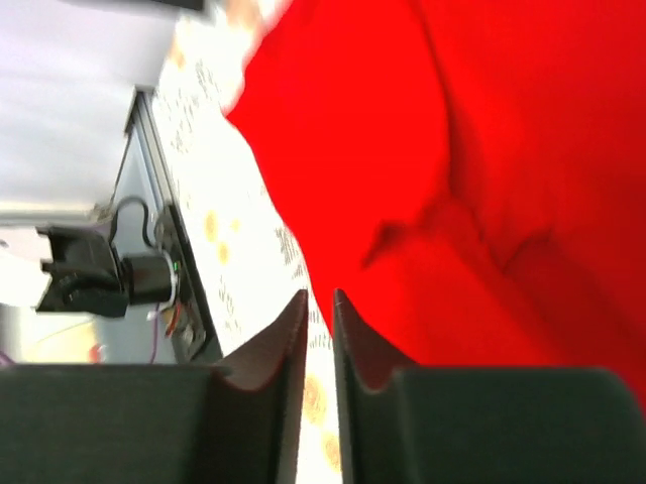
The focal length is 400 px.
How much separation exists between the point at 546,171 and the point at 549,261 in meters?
0.037

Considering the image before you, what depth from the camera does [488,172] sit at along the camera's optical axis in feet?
0.588

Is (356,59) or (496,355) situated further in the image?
(356,59)

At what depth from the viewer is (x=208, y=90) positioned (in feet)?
1.387

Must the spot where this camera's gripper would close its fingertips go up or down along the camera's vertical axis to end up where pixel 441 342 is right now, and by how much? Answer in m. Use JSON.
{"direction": "down", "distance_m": 0.029}

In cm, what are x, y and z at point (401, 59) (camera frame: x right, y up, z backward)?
(4.2, 10.1, -21.3)

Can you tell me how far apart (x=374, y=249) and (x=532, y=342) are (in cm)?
9.2

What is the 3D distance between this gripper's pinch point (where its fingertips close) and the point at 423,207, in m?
0.083

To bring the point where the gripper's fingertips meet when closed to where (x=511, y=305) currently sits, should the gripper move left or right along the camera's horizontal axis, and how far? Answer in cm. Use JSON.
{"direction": "right", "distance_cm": 8.6}

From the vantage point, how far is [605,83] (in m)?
0.147

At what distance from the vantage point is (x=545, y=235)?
166mm

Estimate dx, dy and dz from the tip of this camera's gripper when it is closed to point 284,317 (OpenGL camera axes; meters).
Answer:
(-0.010, -0.001, 0.036)

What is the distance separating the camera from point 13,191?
25.78 inches

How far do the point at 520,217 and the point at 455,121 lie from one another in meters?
0.056

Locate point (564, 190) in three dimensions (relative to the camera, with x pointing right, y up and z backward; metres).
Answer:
(0.096, 0.022, -0.156)

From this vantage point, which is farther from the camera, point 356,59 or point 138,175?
point 138,175

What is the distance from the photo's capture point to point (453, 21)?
0.192 m

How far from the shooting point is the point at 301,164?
0.911ft

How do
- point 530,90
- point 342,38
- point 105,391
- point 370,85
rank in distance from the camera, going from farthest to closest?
point 342,38
point 370,85
point 530,90
point 105,391

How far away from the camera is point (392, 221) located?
0.217 m

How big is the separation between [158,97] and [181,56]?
8.6cm

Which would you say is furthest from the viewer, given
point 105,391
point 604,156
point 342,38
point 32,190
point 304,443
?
point 32,190

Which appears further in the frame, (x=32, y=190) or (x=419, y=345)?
(x=32, y=190)

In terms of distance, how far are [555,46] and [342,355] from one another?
15.6 centimetres

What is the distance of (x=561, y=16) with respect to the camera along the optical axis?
0.158 meters

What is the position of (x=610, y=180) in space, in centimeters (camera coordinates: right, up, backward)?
(10.6, 2.4, -14.5)

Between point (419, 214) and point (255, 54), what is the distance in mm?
217
